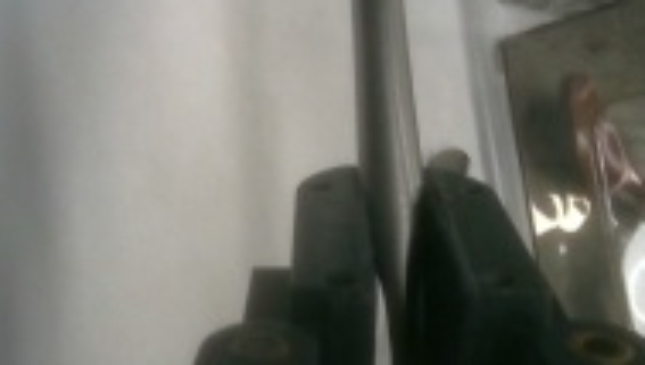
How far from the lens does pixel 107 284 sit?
0.139 m

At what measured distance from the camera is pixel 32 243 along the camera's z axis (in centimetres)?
12.9

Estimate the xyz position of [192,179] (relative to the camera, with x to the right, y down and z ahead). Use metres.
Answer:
(-0.028, -0.001, 0.158)

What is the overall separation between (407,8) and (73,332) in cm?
14.7

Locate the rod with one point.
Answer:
(377,25)

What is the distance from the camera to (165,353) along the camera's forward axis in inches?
5.77

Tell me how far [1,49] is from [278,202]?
0.234 ft

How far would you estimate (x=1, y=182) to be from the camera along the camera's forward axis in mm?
126

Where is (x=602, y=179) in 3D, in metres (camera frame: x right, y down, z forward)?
(0.094, -0.001, 0.249)

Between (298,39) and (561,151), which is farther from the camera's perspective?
(561,151)

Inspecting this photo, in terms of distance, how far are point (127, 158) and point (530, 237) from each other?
0.547 feet

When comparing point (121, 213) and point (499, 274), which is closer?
point (499, 274)

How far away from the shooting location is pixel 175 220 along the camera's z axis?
0.153 m

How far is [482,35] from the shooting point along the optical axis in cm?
26.7

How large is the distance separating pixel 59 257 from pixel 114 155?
0.023 meters

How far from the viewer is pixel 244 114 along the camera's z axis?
0.172 meters

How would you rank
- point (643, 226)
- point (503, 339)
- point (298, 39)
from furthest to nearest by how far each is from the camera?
point (643, 226) → point (298, 39) → point (503, 339)

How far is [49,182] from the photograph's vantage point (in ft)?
0.436
